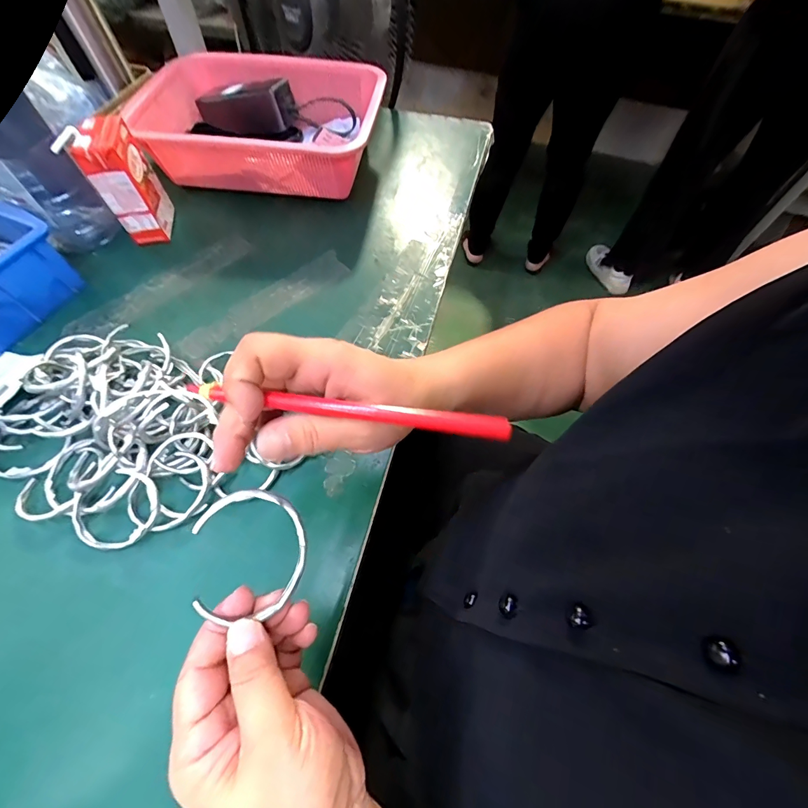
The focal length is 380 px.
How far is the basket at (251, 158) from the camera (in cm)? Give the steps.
Edge pixels: (120, 111), (370, 133)
True size ≈ 33.4 cm
Apparent size = √((370 - 120)² + (133 - 111)²) = 251 px
Distance = focal length × true size / apparent size = 380 × 33.4 / 251 = 50.6 cm
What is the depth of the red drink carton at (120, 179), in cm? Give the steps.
Edge pixels: (67, 125), (170, 238)
True size ≈ 17.0 cm
Apparent size = √((170 - 67)² + (238 - 125)²) = 153 px
Distance = focal length × true size / apparent size = 380 × 17.0 / 153 = 42.2 cm
